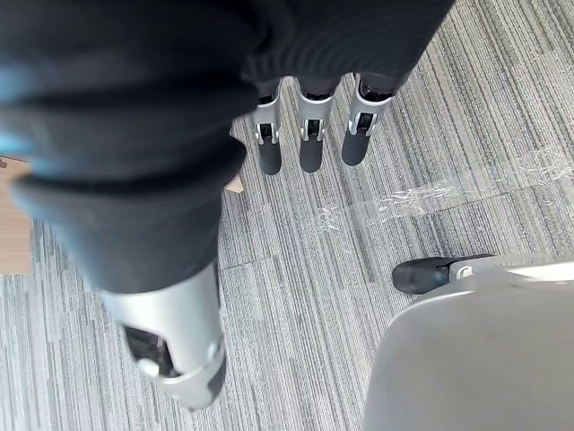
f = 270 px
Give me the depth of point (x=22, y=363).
47 inches
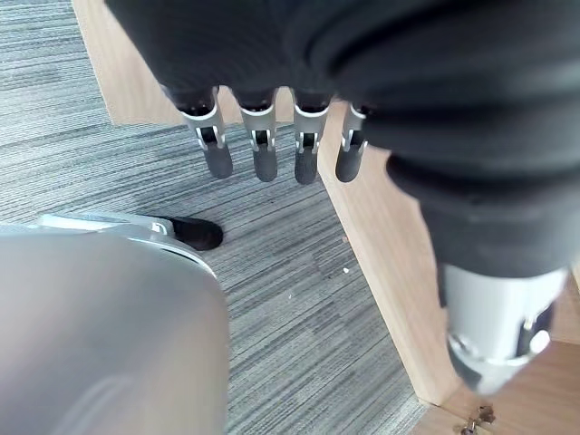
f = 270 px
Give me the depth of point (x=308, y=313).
27 inches
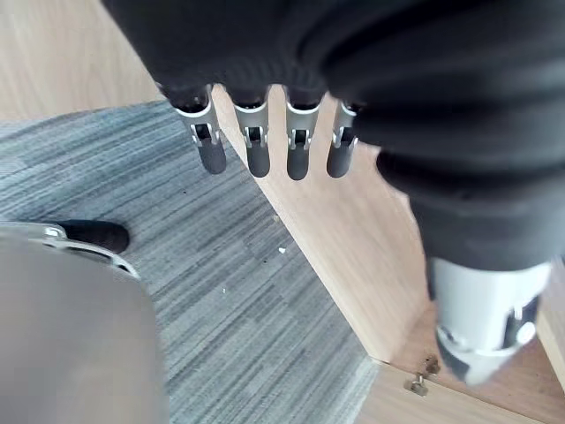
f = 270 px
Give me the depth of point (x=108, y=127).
21 inches
